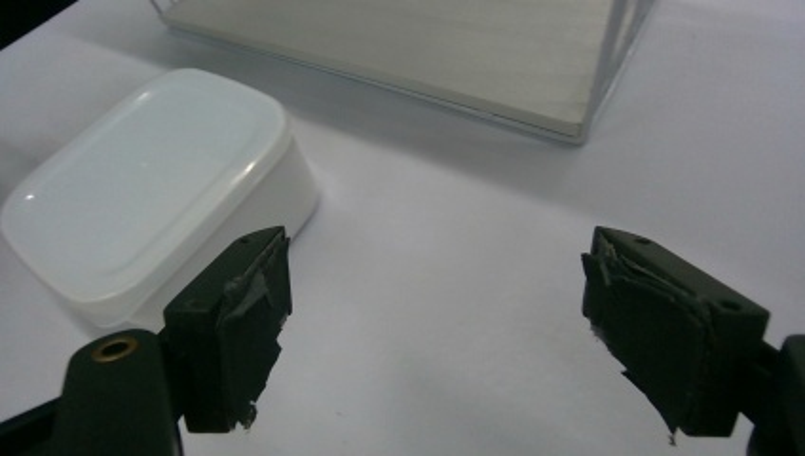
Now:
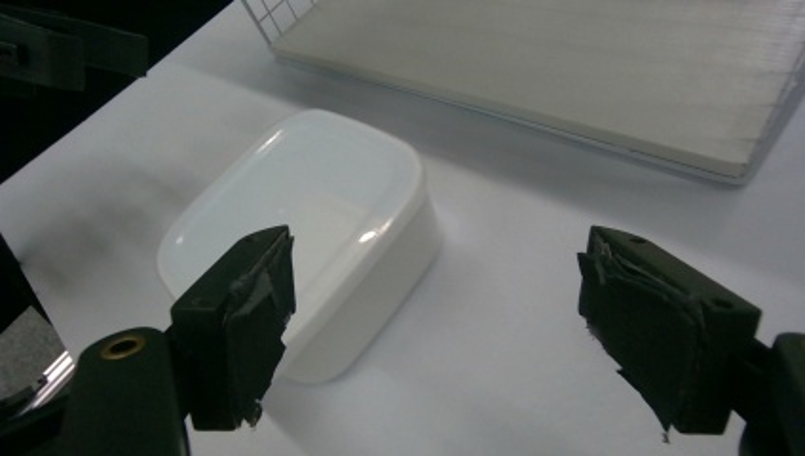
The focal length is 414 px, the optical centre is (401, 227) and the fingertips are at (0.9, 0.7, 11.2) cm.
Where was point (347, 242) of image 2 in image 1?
[207, 188]
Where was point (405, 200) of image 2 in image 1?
[267, 148]
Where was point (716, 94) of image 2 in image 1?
[561, 65]
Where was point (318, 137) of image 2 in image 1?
[187, 94]
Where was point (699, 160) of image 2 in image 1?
[545, 121]
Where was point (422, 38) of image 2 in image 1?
[311, 12]
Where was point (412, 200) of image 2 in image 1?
[275, 148]
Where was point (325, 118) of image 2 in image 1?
[196, 76]
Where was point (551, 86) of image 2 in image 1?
[423, 56]
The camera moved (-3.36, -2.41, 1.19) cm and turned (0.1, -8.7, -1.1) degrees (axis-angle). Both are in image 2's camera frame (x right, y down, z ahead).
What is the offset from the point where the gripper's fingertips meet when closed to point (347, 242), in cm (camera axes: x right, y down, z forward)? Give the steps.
Same point in image 1: (207, 188)
Lens distortion: small
Without the rotation = (207, 188) rotated by (-0.1, 8.7, 1.1) degrees = (280, 188)
Parallax in x = 280 - 347 = -67 px
Pixels from centre = 280 - 401 = -121 px
Depth = (focal length * move right - pixels from centre * move ahead) / parallax = (414 * (-3.36) - (-121) * 1.19) / (-67) = (-1391.04 - (-143.99)) / (-67) = -1247.05 / (-67) = 18.6 cm
Right of the camera = (x - centre x) * depth / focal length = (347 - 401) * 18.6 / 414 = -2.4 cm
Down from the camera = (y - centre y) * depth / focal length = (242 - 227) * 18.6 / 414 = 0.7 cm
From the fingertips = (right, down, depth) - fingertips = (-2.4, 0.7, 18.6) - (0.9, 0.7, 11.2) = (-3.3, 0.0, 7.4) cm
Between the fingers? no
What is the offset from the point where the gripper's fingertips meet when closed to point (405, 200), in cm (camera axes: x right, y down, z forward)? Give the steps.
Same point in image 1: (267, 148)
Lens distortion: small
Without the rotation = (267, 148) rotated by (-0.1, 8.7, 1.1) degrees = (335, 150)
Parallax in x = 335 - 405 = -70 px
Pixels from centre = 335 - 401 = -66 px
Depth = (focal length * move right - pixels from centre * move ahead) / parallax = (414 * (-3.36) - (-66) * 1.19) / (-70) = (-1391.04 - (-78.54)) / (-70) = -1312.5 / (-70) = 18.8 cm
Right of the camera = (x - centre x) * depth / focal length = (405 - 401) * 18.8 / 414 = 0.2 cm
Down from the camera = (y - centre y) * depth / focal length = (200 - 227) * 18.8 / 414 = -1.2 cm
From the fingertips = (right, down, depth) - fingertips = (0.2, -1.2, 18.8) - (0.9, 0.7, 11.2) = (-0.7, -1.9, 7.6) cm
Between the fingers? no
